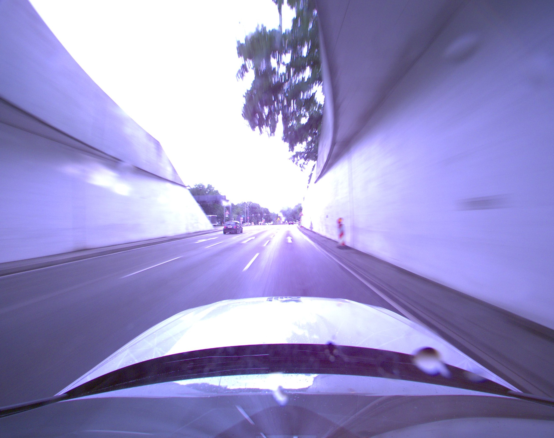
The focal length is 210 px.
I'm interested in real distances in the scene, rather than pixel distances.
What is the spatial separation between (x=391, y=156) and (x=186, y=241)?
1312 cm

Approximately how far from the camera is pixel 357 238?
916cm

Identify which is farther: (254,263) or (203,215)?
(203,215)

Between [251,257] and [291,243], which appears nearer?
[251,257]

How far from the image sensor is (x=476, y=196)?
11.4ft

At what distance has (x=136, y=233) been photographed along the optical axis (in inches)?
545

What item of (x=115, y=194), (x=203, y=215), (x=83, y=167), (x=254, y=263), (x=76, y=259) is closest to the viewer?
(x=254, y=263)

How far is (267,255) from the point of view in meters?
8.82

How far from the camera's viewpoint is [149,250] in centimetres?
1000

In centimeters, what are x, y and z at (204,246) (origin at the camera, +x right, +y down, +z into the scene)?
(-422, 155, 1139)

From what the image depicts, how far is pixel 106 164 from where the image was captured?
1149 centimetres

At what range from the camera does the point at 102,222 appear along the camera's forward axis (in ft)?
36.6

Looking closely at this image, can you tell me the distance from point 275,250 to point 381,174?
218 inches

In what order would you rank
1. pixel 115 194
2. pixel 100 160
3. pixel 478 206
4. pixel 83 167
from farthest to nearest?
1. pixel 115 194
2. pixel 100 160
3. pixel 83 167
4. pixel 478 206

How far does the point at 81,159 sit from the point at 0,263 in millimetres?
5783

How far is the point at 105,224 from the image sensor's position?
11353 millimetres

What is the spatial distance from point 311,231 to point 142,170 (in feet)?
53.0

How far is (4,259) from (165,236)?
931cm

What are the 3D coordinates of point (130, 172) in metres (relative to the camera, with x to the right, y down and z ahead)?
(-9.67, -2.86, 13.35)

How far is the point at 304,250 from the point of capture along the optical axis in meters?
10.2

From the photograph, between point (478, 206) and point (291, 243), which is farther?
point (291, 243)

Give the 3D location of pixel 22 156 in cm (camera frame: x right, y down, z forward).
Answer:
(-962, -225, 772)

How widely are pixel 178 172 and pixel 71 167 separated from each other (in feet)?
32.8
